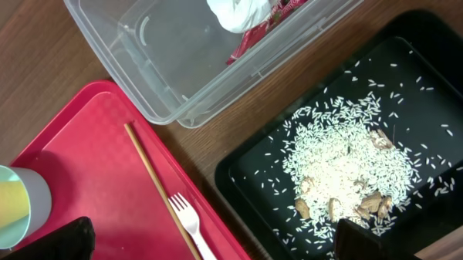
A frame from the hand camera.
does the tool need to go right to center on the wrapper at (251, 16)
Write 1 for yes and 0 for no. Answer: 1
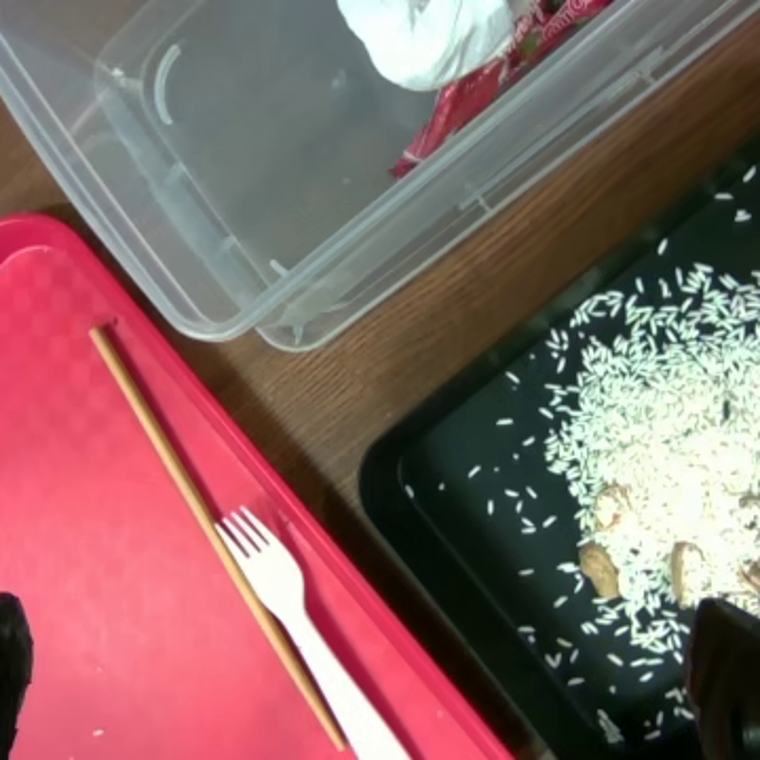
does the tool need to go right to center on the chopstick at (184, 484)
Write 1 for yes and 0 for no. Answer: 0
